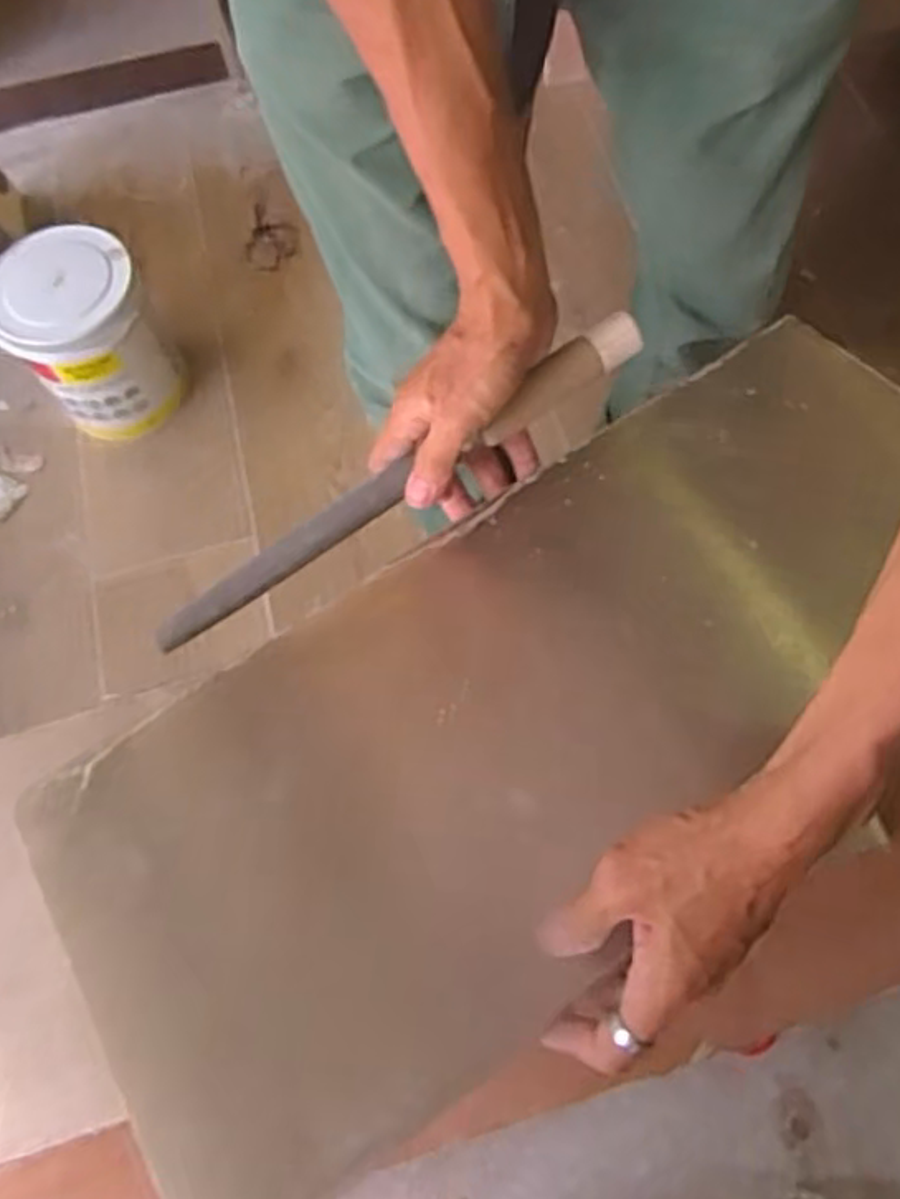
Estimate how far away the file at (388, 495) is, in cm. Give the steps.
Endpoints: (159, 632), (639, 327)
Actual span ≈ 31.5 cm
Apparent span = √((639 - 159)² + (632 - 327)²) = 569 px
Focal length ≈ 950 px
Distance from the camera = focal length · actual span / apparent span = 950 · 31.5 / 569 = 52.6 cm
